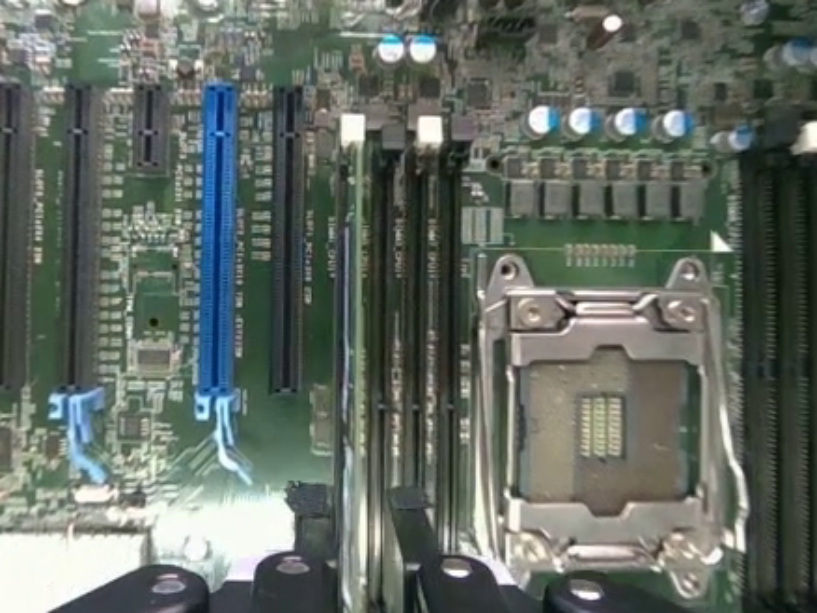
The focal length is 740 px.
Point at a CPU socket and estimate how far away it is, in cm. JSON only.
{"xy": [595, 423], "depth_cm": 22.2}
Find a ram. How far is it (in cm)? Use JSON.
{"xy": [357, 395], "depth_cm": 22.0}
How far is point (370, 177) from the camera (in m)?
0.22
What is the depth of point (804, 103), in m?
0.23
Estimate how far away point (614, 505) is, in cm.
22.1
